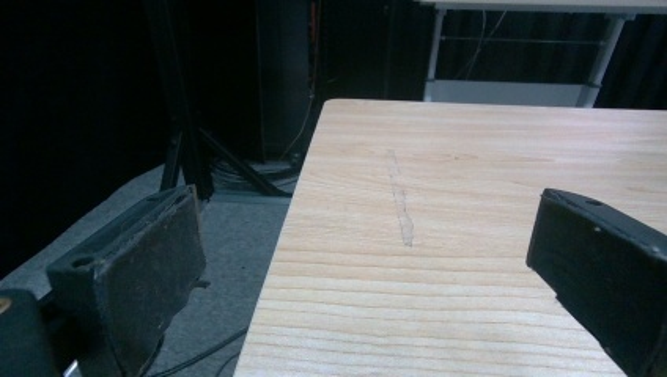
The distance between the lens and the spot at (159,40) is 103.0 cm.
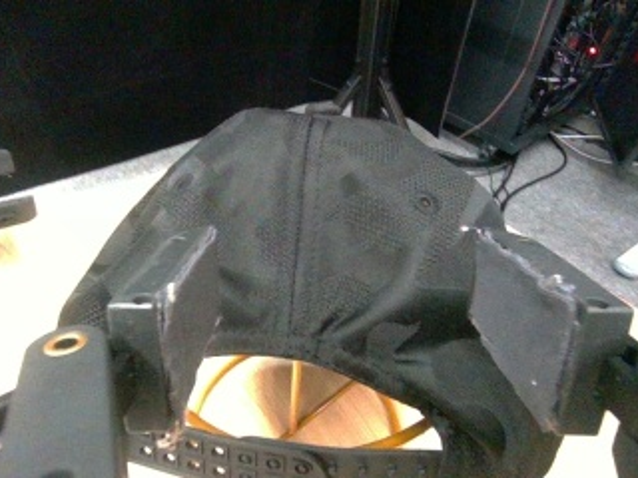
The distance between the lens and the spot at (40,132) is 121.3 cm.
